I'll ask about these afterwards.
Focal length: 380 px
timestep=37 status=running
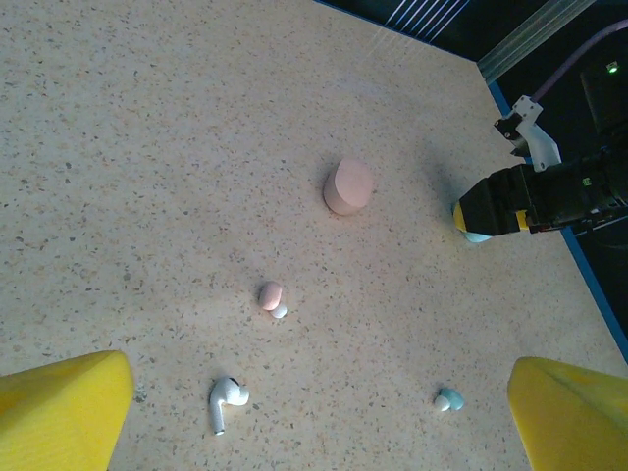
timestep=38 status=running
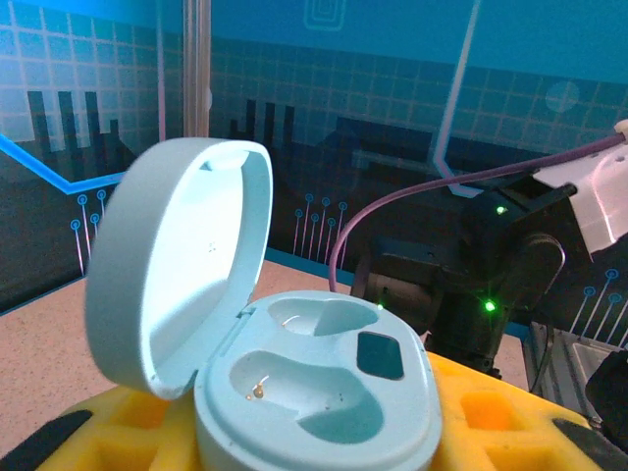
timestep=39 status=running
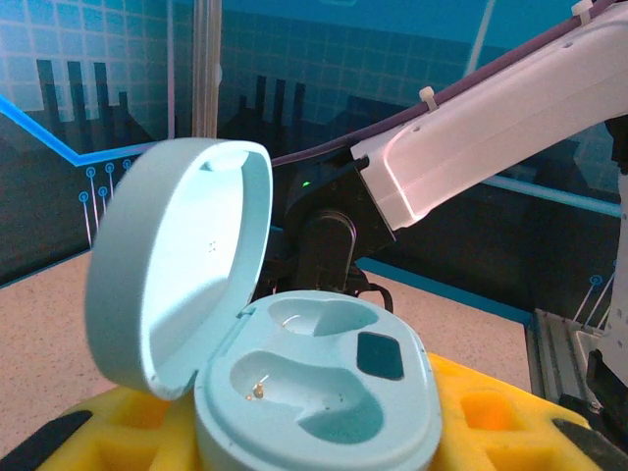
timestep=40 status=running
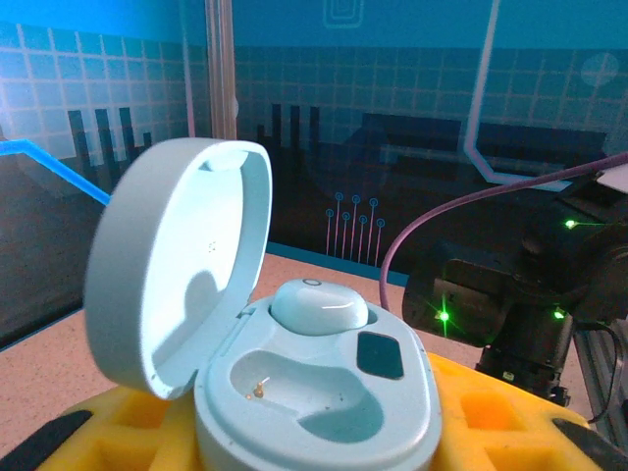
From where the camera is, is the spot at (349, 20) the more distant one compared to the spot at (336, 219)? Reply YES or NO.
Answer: NO
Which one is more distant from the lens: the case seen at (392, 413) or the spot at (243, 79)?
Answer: the spot at (243, 79)
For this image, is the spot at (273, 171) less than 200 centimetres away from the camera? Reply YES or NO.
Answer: YES
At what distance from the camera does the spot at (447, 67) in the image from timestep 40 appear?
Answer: about 61.5 centimetres
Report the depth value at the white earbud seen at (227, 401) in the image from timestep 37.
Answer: about 23.3 centimetres
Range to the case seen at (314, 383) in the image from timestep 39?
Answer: about 6.2 centimetres
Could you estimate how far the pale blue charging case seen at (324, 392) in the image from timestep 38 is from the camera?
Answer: about 6.1 centimetres
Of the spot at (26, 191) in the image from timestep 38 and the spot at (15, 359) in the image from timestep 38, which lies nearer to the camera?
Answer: the spot at (15, 359) in the image from timestep 38
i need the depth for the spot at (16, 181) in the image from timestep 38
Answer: about 53.2 centimetres
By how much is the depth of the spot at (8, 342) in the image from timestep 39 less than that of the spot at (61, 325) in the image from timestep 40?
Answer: 11.4 centimetres
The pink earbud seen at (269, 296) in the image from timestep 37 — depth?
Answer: about 27.7 centimetres
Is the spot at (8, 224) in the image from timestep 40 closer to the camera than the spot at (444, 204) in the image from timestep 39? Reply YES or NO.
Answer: YES
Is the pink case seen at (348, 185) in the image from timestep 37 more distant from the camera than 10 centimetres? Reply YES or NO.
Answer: YES
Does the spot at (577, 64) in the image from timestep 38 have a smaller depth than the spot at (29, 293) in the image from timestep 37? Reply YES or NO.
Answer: NO
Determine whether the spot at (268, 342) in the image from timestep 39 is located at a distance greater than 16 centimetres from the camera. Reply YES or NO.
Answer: NO
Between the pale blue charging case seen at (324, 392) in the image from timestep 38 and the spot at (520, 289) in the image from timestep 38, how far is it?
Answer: about 24.1 centimetres
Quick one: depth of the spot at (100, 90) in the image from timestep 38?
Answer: about 61.2 centimetres
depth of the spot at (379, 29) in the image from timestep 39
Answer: about 63.3 centimetres
